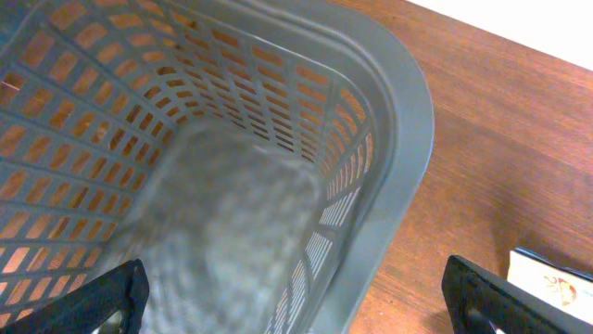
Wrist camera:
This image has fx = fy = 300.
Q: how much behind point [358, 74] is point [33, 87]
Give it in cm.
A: 5.8
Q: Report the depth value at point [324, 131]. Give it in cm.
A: 28.0
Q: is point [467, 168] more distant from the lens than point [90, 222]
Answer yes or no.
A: yes
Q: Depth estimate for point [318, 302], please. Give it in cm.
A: 13.2
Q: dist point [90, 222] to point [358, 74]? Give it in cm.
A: 35.7
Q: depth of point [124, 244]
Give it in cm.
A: 40.0
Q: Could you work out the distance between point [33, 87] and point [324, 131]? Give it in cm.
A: 23.0
